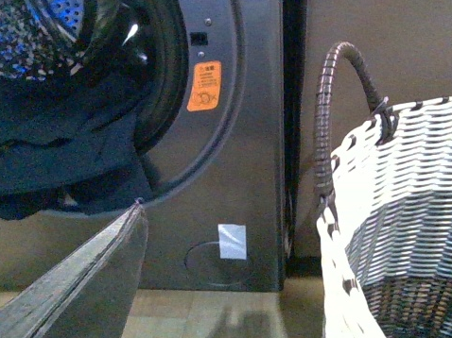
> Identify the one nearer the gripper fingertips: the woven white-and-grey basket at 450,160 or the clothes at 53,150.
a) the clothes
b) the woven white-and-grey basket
b
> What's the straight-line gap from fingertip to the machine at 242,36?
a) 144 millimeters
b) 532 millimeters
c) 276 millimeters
c
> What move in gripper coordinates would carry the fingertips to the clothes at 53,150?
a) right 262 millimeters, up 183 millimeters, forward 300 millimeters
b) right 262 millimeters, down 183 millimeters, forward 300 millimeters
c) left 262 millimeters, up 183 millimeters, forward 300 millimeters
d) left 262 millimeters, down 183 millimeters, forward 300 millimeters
d
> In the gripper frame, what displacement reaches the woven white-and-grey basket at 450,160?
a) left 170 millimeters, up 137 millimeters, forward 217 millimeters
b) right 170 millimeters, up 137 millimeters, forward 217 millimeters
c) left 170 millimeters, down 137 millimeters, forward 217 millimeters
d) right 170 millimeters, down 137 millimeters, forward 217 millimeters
d
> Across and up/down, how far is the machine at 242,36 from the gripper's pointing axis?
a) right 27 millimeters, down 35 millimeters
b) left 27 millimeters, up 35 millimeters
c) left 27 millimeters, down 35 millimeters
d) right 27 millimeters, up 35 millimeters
c
